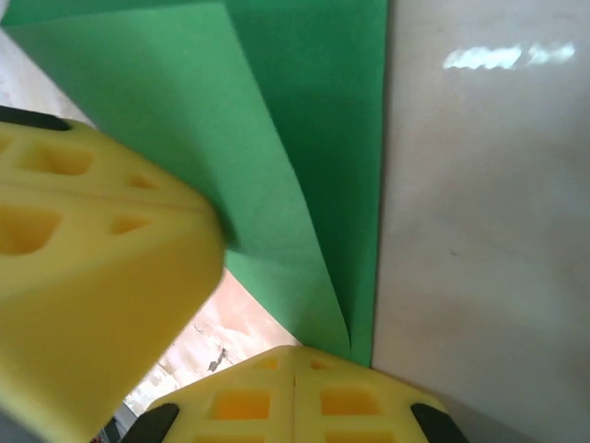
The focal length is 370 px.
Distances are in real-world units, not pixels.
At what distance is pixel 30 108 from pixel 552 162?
0.205m

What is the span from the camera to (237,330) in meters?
0.109

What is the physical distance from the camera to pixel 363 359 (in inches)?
2.98

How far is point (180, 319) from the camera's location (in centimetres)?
6.4

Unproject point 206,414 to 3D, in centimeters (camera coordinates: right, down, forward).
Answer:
(-1.5, 3.2, 6.1)

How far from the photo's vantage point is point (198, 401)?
64 mm

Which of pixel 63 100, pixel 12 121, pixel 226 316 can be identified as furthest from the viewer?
pixel 63 100

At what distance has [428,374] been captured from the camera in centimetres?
6.6

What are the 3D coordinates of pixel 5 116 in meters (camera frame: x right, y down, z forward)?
(-0.055, -0.020, 0.069)

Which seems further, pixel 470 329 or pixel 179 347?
pixel 179 347

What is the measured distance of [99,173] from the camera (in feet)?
0.215

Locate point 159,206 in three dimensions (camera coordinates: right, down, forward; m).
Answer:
(-0.024, -0.003, 0.064)

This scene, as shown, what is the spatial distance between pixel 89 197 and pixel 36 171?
0.035ft

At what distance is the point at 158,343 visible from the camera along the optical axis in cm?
6.1

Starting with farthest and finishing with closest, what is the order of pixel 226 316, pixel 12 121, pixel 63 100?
pixel 63 100 > pixel 226 316 > pixel 12 121

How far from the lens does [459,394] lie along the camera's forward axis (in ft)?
0.206

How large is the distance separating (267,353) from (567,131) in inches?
2.72

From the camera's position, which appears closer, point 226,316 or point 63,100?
point 226,316

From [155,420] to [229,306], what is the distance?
50mm

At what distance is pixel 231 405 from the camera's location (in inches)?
2.81

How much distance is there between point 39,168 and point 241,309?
60 mm
